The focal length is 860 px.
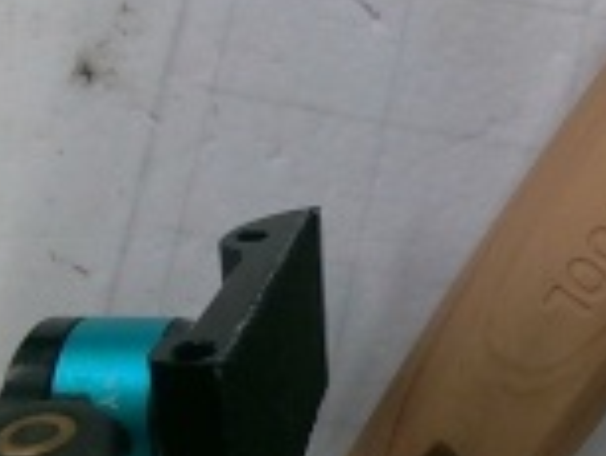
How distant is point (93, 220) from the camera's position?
0.12 meters

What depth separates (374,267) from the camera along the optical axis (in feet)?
0.37

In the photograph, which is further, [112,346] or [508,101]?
[508,101]

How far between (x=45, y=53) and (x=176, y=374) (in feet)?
0.24

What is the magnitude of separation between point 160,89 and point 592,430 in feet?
0.24

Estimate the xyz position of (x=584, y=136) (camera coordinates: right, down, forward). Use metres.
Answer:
(0.032, -0.010, 0.094)

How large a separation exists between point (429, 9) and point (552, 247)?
4.0 cm

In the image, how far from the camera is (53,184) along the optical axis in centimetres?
12.3

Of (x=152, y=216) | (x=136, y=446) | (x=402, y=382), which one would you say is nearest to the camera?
(x=136, y=446)

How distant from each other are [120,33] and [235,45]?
0.02 meters

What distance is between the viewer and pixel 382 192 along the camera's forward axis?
0.11 m

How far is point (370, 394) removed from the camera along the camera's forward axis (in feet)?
0.36

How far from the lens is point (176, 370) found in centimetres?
6.8

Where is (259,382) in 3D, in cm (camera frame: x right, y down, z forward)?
(-0.3, 1.3, 7.6)

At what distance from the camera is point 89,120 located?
0.12 m

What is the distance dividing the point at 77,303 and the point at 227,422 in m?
0.06

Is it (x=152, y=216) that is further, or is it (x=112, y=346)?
(x=152, y=216)

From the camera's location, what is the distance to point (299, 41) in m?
0.12

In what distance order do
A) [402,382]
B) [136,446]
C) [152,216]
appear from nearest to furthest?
[136,446] → [402,382] → [152,216]

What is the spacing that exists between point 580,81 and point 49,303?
0.249 feet

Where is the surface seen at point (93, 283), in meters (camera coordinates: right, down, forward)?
(-0.027, 0.007, 0.120)

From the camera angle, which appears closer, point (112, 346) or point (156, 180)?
point (112, 346)

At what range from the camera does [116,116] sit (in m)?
0.12
